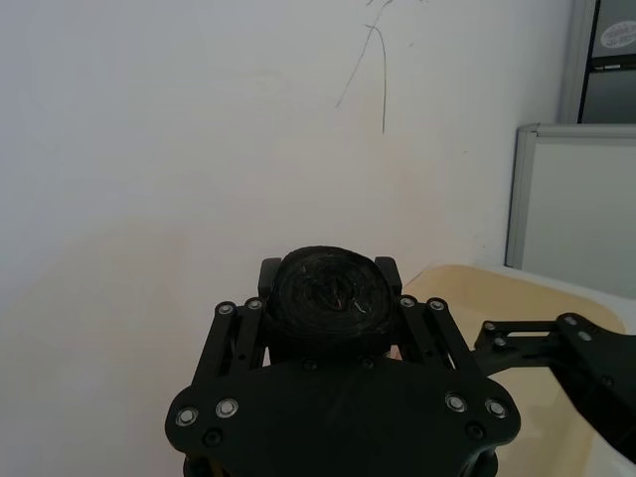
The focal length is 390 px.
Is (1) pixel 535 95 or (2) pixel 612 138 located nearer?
(2) pixel 612 138

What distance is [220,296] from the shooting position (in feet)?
1.095

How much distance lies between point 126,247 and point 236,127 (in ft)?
0.396

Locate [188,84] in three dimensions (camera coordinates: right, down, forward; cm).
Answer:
(-9.0, -10.9, 26.9)

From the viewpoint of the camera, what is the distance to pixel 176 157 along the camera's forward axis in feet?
0.907

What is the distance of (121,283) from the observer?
10.62 inches

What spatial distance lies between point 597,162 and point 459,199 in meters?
0.317

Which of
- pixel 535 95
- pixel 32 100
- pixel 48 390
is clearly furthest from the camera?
pixel 535 95

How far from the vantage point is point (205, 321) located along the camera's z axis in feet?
1.078

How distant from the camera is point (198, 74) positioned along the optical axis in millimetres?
272

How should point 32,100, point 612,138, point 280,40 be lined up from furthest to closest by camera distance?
point 612,138
point 280,40
point 32,100

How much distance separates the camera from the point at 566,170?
2.489 feet

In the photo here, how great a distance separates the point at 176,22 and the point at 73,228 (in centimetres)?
14.7

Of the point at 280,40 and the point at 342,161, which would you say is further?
the point at 342,161

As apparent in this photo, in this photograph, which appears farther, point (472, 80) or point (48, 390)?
point (472, 80)

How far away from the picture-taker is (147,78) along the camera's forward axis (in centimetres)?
24.9

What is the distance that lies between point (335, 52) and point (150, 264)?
0.814 ft

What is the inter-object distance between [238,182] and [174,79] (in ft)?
0.295

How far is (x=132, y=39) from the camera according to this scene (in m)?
0.237

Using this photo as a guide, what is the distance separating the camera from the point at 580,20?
86.4 centimetres

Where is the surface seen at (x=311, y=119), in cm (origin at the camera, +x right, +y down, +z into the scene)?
(-0.7, -11.3, 36.0)

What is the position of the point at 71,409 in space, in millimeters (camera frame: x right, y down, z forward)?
(-168, 113, 263)

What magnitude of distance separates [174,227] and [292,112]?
142mm
